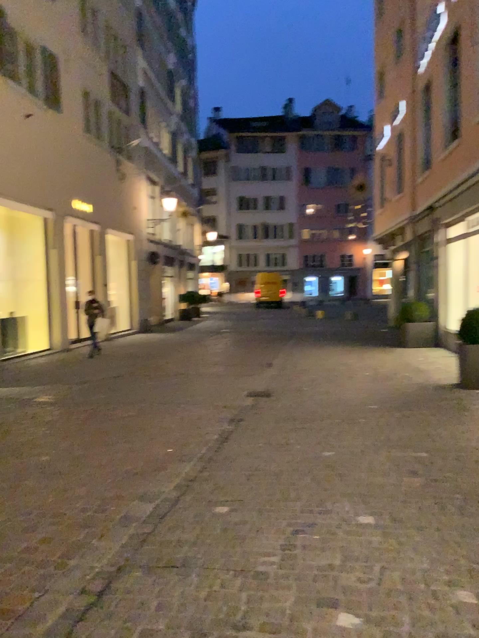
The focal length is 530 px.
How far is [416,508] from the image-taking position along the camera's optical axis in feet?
10.4

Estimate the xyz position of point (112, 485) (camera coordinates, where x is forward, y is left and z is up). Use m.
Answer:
(3.76, 0.90, -1.24)

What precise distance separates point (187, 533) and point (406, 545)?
47.0 inches

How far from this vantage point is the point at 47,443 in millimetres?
4742

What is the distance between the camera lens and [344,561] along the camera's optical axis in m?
2.60

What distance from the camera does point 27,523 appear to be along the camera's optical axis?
316cm

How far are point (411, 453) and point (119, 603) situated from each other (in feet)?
8.56

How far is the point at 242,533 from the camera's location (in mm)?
2969

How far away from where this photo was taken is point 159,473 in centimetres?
402

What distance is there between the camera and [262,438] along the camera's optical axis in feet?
15.9

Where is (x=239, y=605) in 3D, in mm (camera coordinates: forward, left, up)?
(2256, -4, -1254)

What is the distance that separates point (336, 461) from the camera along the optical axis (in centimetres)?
411

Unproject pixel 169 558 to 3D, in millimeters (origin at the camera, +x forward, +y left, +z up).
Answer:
(2723, 355, -1270)

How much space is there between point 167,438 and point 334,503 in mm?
2066

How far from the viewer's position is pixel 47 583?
2521mm
